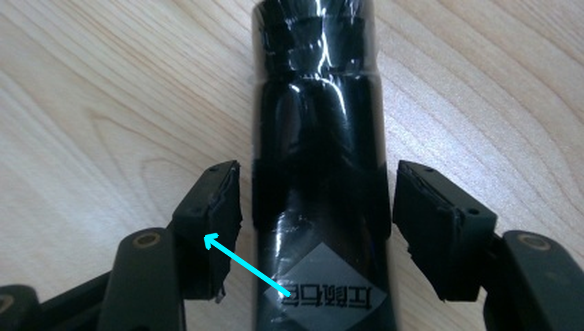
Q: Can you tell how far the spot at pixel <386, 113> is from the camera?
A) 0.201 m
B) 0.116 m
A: B) 0.116 m
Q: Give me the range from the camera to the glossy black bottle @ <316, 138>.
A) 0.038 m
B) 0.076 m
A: B) 0.076 m
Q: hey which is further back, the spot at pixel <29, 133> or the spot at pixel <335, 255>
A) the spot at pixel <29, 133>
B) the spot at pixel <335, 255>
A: A) the spot at pixel <29, 133>
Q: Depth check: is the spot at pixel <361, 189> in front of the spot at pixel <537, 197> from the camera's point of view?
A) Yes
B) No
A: A) Yes
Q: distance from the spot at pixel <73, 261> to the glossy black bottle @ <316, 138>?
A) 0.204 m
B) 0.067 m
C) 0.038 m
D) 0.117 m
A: D) 0.117 m
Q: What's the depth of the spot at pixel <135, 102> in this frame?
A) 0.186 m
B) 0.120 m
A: B) 0.120 m
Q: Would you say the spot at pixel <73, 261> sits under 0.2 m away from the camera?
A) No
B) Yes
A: B) Yes
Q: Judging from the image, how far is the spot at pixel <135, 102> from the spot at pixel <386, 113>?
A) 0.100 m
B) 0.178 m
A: A) 0.100 m
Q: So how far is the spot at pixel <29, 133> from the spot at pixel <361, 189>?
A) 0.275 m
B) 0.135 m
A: B) 0.135 m
